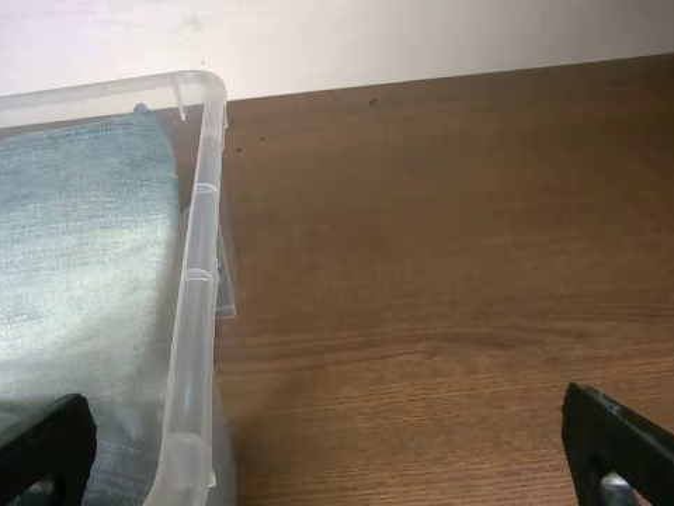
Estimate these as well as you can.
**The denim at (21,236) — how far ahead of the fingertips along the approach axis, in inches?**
4.4 in

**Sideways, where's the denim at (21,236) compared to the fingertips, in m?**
left 0.128 m

